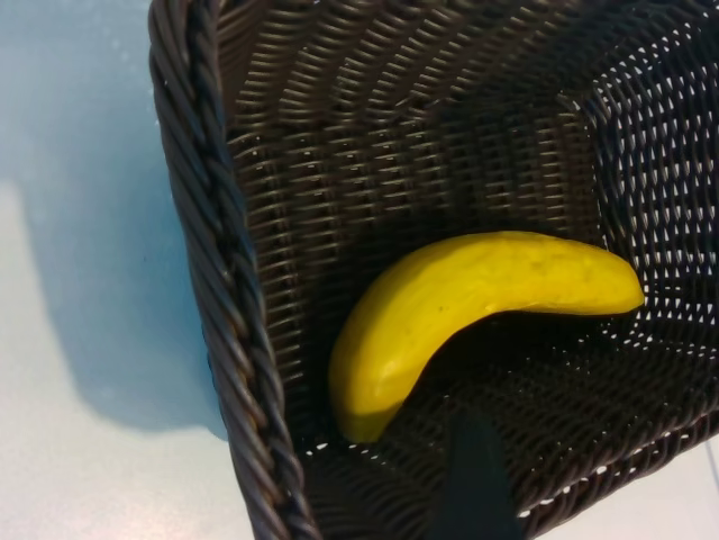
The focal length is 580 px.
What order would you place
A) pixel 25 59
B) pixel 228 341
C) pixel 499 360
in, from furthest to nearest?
pixel 499 360, pixel 25 59, pixel 228 341

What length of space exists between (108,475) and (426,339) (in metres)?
0.098

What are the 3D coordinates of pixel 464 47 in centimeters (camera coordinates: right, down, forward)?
(3.1, -6.5, 18.2)

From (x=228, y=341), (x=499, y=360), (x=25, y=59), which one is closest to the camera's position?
(x=228, y=341)

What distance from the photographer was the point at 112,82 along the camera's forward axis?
164 mm

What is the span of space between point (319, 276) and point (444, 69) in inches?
3.08

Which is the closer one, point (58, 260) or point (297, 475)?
point (297, 475)

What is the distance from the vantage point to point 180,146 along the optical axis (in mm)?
112

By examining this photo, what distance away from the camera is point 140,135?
16.9 centimetres

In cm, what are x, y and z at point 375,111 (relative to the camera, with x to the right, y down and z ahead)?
(0.4, -4.8, 19.4)

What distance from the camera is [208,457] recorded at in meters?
0.181

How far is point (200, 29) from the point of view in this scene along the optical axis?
11.3 cm

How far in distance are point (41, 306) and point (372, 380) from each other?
9.2 centimetres

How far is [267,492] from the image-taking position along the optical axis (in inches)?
4.34

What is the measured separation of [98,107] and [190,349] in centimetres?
7.4

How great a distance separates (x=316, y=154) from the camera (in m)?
0.186

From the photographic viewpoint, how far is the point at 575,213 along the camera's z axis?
245 millimetres

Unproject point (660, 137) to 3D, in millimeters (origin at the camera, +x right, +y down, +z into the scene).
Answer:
(117, -47, 231)

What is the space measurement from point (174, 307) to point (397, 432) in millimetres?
78

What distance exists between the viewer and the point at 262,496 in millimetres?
110

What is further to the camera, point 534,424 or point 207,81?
point 534,424

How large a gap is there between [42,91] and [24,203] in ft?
0.098

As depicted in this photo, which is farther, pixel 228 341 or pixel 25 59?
pixel 25 59
